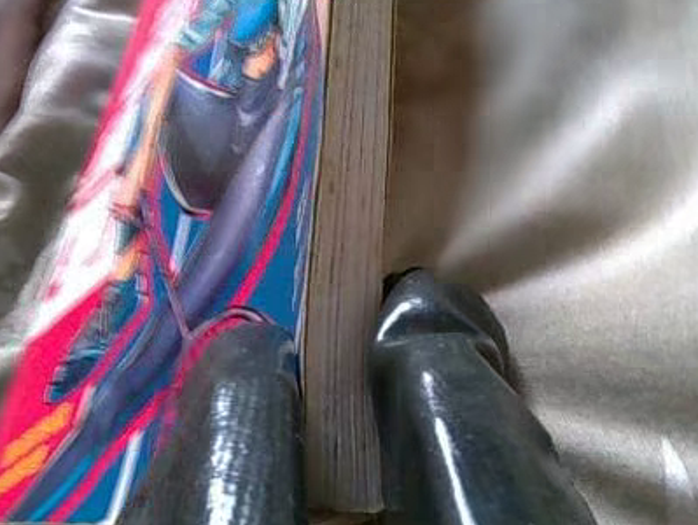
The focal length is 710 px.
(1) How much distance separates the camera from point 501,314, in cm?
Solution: Estimated at 9.7 cm.
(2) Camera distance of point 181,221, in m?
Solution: Roughly 0.163 m from the viewpoint.
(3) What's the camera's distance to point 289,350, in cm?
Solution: Looks like 8.5 cm.
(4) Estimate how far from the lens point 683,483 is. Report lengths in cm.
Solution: It's about 7.5 cm away.
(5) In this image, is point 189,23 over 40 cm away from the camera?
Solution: no
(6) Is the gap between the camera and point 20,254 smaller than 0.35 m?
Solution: yes
